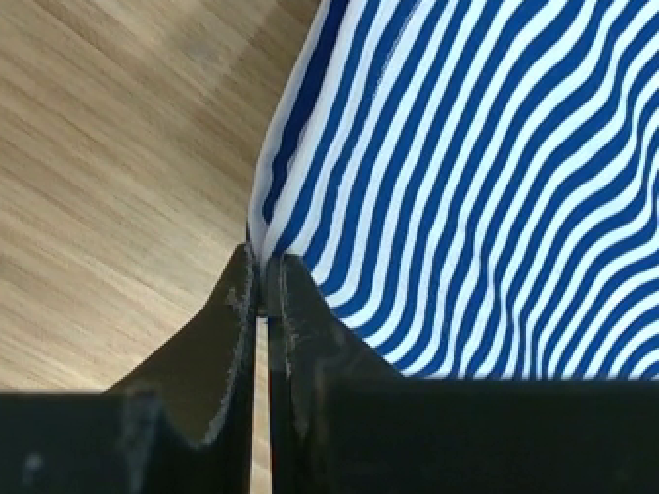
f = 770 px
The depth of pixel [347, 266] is 20.7 cm.
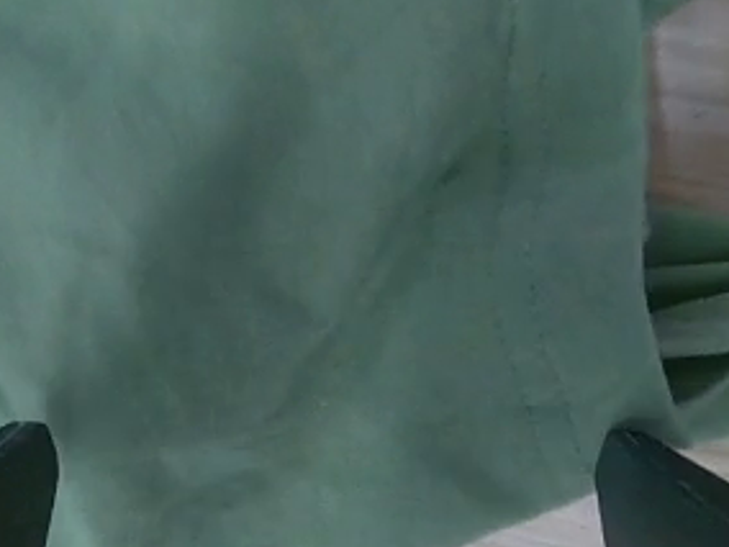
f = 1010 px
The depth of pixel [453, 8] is 15.0 cm.
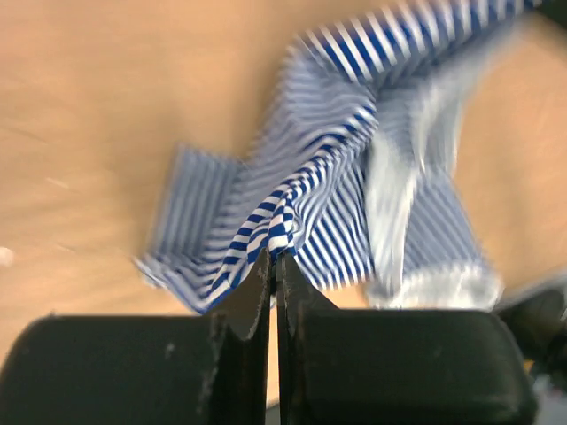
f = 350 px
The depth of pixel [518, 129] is 43.9 cm.
